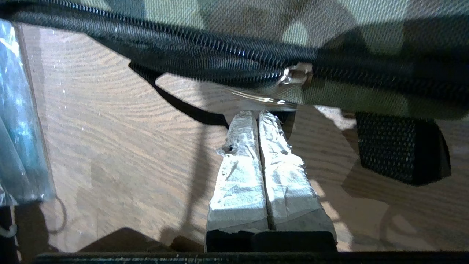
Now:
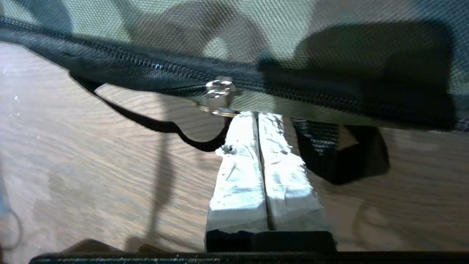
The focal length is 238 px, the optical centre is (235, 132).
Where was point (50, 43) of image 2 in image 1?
[121, 30]
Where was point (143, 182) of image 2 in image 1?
[179, 175]
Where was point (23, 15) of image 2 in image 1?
[98, 2]
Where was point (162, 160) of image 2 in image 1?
[200, 154]
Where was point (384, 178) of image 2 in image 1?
[440, 179]
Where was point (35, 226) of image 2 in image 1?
[77, 212]
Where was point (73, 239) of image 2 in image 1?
[111, 227]
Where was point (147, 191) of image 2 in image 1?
[184, 184]
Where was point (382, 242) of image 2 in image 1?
[434, 249]
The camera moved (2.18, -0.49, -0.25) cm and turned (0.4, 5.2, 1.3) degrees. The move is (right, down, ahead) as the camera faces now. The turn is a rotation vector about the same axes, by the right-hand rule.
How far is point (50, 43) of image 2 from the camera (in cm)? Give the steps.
In image 1: (121, 30)
Lens distortion: small
Corrected for the turn = (121, 30) rotated by (-0.4, -5.2, -1.3) degrees = (91, 30)
Shift in x = 91 - 50 = 41 px
Pixels from centre = 91 - 235 = -144 px
Depth = (focal length * move right - pixels from centre * move ahead) / shift = (238 * 2.18 - (-144) * (-0.25)) / 41 = (518.84 - 36) / 41 = 482.84 / 41 = 11.8 cm
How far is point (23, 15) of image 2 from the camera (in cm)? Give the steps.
In image 1: (98, 2)
Lens distortion: small
Corrected for the turn = (98, 2) rotated by (-0.4, -5.2, -1.3) degrees = (65, 0)
Shift in x = 65 - 23 = 42 px
Pixels from centre = 65 - 235 = -170 px
Depth = (focal length * move right - pixels from centre * move ahead) / shift = (238 * 2.18 - (-170) * (-0.25)) / 42 = (518.84 - 42.5) / 42 = 476.34 / 42 = 11.3 cm
